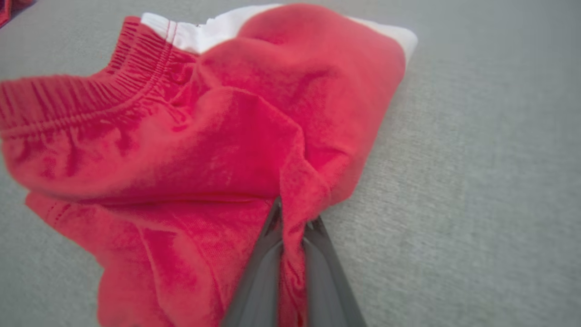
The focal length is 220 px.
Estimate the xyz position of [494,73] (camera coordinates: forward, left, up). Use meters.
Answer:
(0.139, -0.132, 0.069)

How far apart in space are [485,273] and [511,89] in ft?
0.383

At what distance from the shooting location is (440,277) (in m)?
0.089

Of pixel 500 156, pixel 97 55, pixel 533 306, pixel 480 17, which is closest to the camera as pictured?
pixel 533 306

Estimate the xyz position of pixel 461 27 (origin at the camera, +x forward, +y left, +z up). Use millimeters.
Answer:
(170, -136, 121)

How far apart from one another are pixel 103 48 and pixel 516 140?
362 mm

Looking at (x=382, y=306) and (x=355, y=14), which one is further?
(x=355, y=14)

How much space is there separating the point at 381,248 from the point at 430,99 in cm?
9.7

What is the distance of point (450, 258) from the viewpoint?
0.091 meters

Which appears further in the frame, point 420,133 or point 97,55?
point 97,55

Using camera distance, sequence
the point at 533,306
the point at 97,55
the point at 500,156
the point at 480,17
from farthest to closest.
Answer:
the point at 97,55
the point at 480,17
the point at 500,156
the point at 533,306

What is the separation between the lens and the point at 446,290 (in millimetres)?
86

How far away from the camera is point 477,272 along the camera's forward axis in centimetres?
8.7

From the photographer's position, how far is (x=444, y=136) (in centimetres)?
11.9

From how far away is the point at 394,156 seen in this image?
0.118m

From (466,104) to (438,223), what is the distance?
0.262 feet

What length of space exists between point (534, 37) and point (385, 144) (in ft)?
0.528

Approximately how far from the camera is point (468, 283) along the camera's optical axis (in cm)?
8.6

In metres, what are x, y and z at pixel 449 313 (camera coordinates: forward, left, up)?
(0.083, -0.061, -0.051)

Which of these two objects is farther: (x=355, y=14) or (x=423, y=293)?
(x=355, y=14)

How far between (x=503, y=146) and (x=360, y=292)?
10.6 centimetres

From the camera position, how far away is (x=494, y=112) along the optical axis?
123 millimetres

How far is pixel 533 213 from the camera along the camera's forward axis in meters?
0.094
